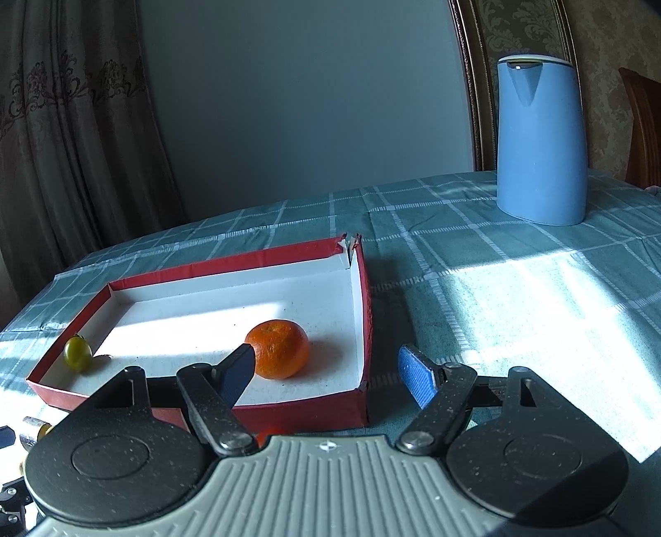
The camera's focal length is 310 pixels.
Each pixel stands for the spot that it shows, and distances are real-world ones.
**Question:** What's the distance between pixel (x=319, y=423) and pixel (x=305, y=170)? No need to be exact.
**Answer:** roughly 1054mm

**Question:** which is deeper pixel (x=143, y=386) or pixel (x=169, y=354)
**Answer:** pixel (x=169, y=354)

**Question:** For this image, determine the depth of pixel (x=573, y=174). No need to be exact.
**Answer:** roughly 294mm

